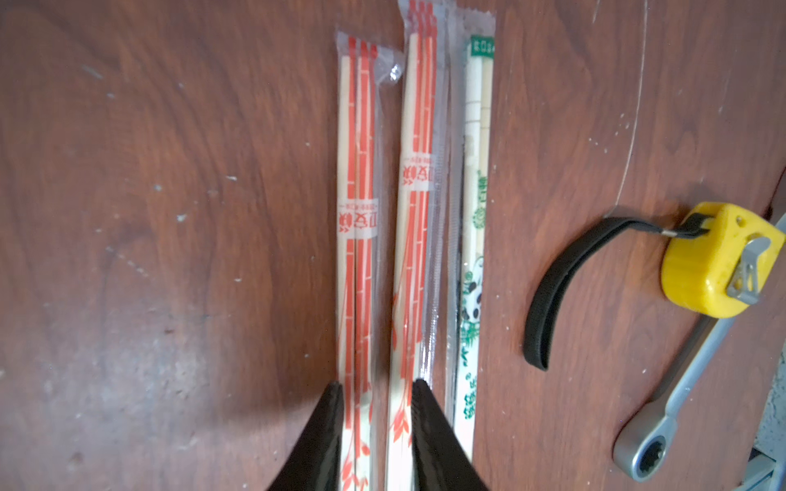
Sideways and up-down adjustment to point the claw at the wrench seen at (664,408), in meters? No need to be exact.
right: 0.18 m / down: 0.08 m
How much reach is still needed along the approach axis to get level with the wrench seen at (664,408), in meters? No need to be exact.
0.05 m
